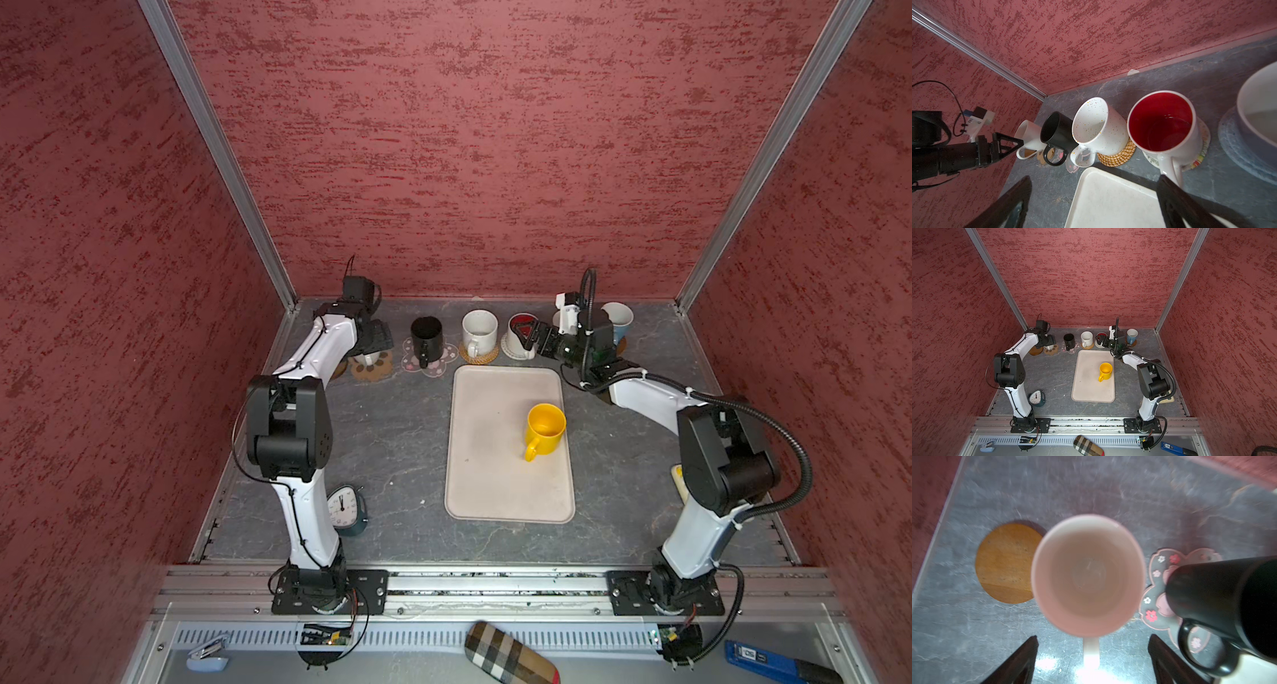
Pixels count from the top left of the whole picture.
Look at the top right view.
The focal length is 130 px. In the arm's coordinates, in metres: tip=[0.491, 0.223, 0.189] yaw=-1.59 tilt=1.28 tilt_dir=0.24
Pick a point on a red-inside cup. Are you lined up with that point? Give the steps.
Red-inside cup: at (1163, 126)
Spot straight below the gripper: (1163, 205)
Error right in the image ~ 0.043 m
Error up in the image ~ 0.109 m
Image right, in the arm's axes = (cos(yaw), sin(yaw)) = (cos(-1.59), sin(-1.59)) = (-0.019, -1.000)
Image up, in the arm's axes = (-sin(yaw), cos(yaw)) = (1.000, -0.019)
Move = error right * image right + error up * image up = 0.043 * (-0.019, -1.000) + 0.109 * (1.000, -0.019) = (0.108, -0.045) m
Goal = tip + move = (0.491, 0.223) + (0.108, -0.045) = (0.599, 0.178) m
Length of the move = sqrt(0.108**2 + (-0.045)**2) = 0.117 m
Lined up (within 0.02 m)? 0.117 >= 0.02, so no
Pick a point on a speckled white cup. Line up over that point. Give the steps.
Speckled white cup: at (1095, 126)
Spot straight below the gripper: (1163, 205)
Error right in the image ~ -0.090 m
Error up in the image ~ 0.151 m
Image right, in the arm's axes = (cos(yaw), sin(yaw)) = (cos(-1.59), sin(-1.59)) = (-0.019, -1.000)
Image up, in the arm's axes = (-sin(yaw), cos(yaw)) = (1.000, -0.019)
Move = error right * image right + error up * image up = -0.090 * (-0.019, -1.000) + 0.151 * (1.000, -0.019) = (0.153, 0.087) m
Goal = tip + move = (0.491, 0.223) + (0.153, 0.087) = (0.644, 0.310) m
Length of the move = sqrt(0.153**2 + 0.087**2) = 0.176 m
Lined up before moving (within 0.02 m)? 0.176 >= 0.02, so no
